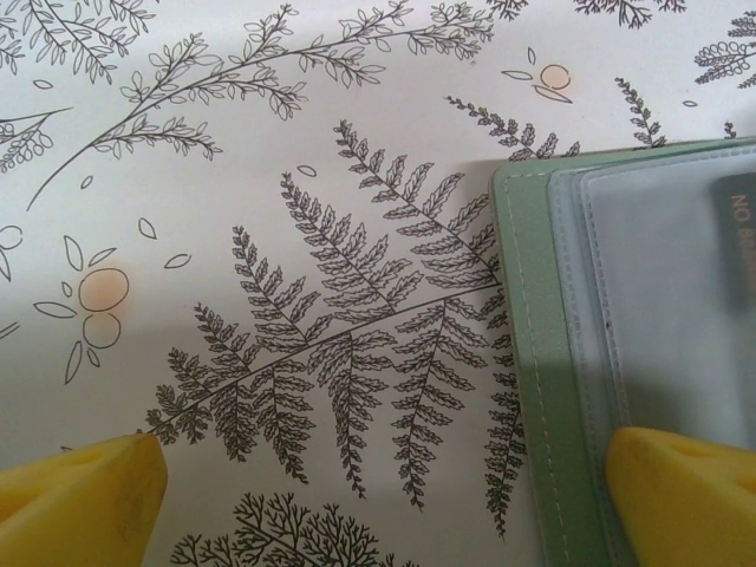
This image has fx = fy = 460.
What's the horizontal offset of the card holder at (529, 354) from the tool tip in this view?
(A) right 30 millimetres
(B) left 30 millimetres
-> (A)
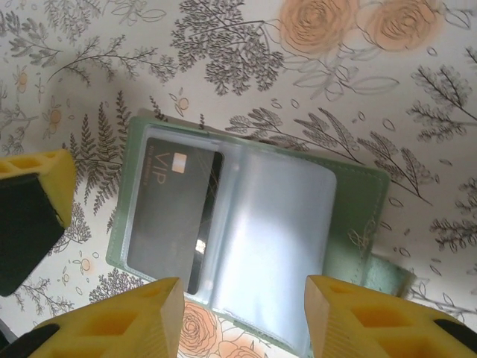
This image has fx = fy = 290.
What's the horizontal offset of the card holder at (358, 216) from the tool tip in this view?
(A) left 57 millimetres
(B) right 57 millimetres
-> (B)
